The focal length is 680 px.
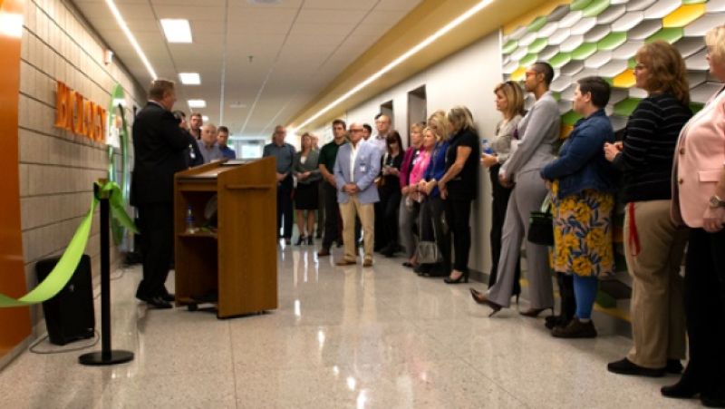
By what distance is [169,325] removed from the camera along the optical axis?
4.38 metres

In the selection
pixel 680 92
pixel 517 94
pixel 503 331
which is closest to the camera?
pixel 680 92

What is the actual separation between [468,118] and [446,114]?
26 centimetres

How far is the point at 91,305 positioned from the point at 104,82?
12.9 ft

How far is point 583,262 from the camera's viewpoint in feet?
12.2

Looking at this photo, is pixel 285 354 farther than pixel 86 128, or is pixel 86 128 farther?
pixel 86 128

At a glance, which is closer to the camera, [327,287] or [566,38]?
[566,38]

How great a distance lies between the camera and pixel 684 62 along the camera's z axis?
3193mm

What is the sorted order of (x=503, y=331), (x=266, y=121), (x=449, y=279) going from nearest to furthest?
(x=503, y=331)
(x=449, y=279)
(x=266, y=121)

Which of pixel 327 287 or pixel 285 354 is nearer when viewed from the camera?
pixel 285 354

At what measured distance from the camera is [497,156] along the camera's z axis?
16.6 feet

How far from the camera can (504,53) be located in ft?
19.3

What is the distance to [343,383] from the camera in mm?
3074

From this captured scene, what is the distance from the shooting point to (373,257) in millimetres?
8148

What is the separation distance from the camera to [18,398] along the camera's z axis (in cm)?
289

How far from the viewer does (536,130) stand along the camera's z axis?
167 inches

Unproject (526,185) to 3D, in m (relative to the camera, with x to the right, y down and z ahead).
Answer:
(1.03, -0.12, 4.30)

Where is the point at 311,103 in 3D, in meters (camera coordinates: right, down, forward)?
(-1.03, -2.03, 13.80)

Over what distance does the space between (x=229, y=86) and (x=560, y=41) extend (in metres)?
7.95

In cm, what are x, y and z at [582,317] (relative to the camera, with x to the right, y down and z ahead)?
(125, 64, 388)

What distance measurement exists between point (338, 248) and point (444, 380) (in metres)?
6.00

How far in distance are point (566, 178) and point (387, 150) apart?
174 inches

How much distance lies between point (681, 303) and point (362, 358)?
1545mm
